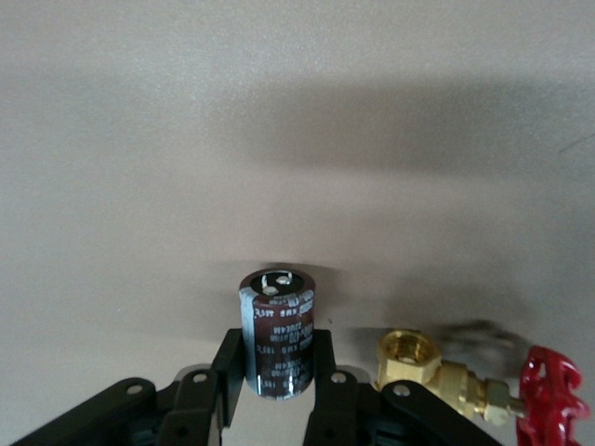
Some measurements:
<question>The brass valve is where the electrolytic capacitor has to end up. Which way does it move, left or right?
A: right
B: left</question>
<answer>A</answer>
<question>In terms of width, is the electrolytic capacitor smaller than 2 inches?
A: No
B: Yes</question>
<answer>B</answer>
